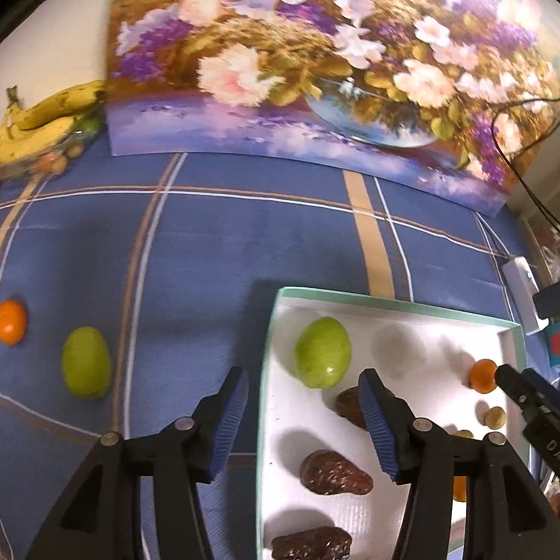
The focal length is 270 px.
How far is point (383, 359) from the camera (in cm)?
20.8
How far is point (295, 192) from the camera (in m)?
0.255
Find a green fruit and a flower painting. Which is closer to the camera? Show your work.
Green fruit: pixel (323, 352), depth ≈ 16.3 cm
Flower painting: pixel (318, 86), depth ≈ 20.4 cm
Compare the depths: 16.3 < 20.4
Closer: green fruit
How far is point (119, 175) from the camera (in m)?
0.216
